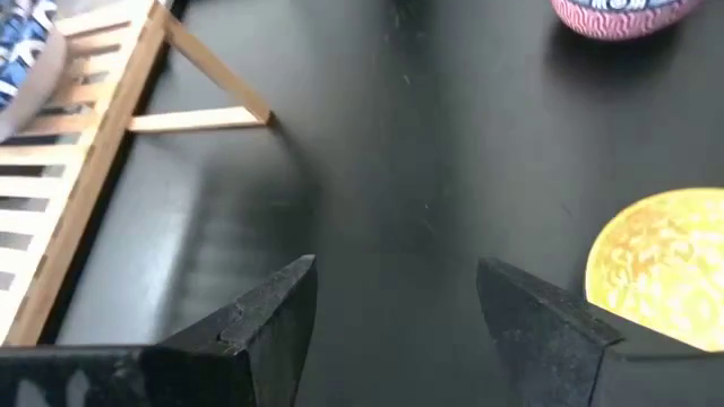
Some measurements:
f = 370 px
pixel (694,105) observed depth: 280 millimetres
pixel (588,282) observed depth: 216 millimetres
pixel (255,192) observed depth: 415 millimetres
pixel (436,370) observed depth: 286 millimetres
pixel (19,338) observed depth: 226 millimetres
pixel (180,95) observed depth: 526 millimetres
